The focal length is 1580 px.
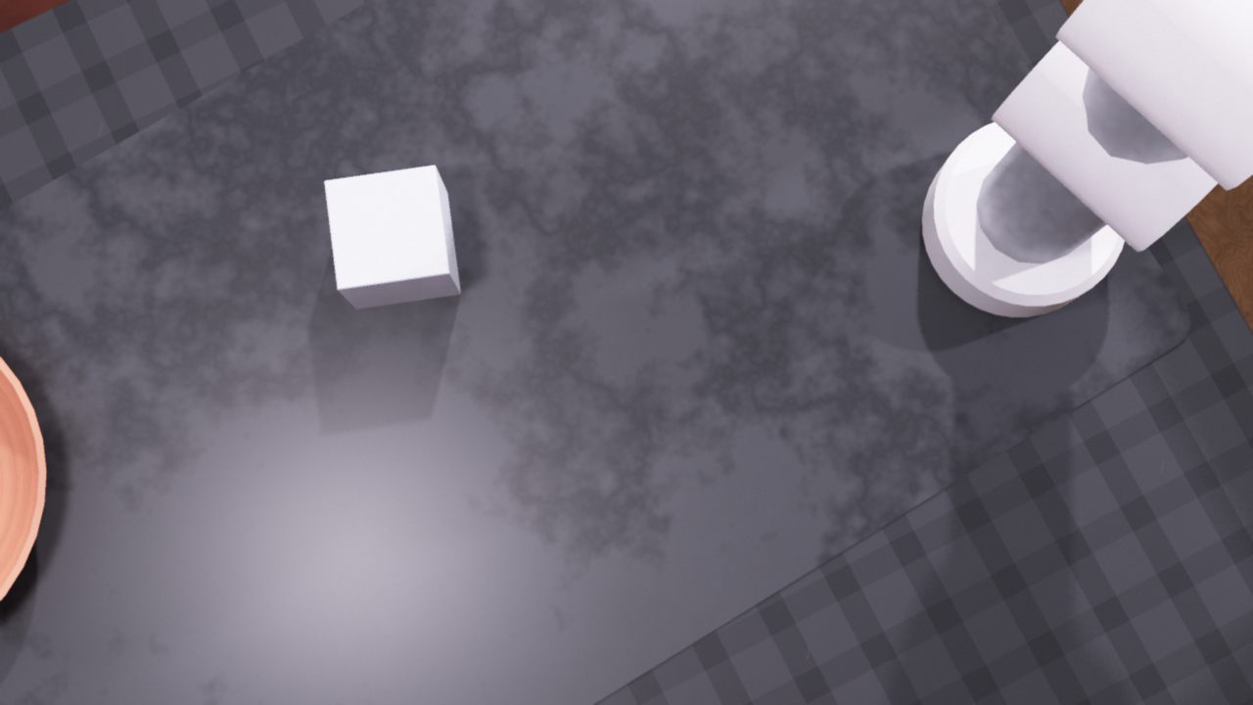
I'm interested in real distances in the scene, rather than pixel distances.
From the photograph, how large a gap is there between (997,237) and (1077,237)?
4.6 cm

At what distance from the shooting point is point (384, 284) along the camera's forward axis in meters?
0.650

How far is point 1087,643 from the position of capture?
2.204 ft

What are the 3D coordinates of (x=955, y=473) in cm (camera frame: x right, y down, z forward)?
(14.2, 5.2, 68.1)

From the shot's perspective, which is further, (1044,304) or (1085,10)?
(1044,304)

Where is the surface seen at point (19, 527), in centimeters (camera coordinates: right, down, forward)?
(-25.3, 7.3, 66.1)

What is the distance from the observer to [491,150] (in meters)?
0.703

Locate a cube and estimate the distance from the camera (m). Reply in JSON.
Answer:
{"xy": [392, 237], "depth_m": 0.650}

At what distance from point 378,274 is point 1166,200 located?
0.308 metres

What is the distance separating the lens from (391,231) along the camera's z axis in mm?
650

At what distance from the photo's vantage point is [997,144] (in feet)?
2.189

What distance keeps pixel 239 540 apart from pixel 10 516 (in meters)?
0.095

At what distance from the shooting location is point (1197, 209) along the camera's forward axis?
3.500 feet

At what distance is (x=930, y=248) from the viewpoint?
2.245 feet

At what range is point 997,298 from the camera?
2.169ft

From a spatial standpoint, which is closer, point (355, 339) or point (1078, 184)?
point (1078, 184)

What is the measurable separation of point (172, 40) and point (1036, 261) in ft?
1.284

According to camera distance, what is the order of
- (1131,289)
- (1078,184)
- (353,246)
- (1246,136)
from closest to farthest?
(1246,136), (1078,184), (353,246), (1131,289)
